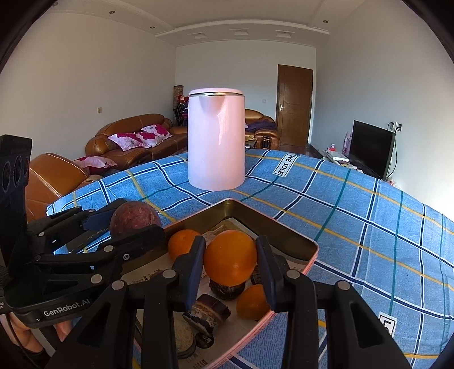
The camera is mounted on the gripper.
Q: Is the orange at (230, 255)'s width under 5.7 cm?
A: Yes
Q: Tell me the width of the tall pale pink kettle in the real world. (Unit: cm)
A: The tall pale pink kettle has a width of 12.2 cm.
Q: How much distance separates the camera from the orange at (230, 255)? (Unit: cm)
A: By my estimate, the orange at (230, 255) is 10.3 cm from the camera.
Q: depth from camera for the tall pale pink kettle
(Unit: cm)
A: The tall pale pink kettle appears at a camera distance of 34.9 cm.
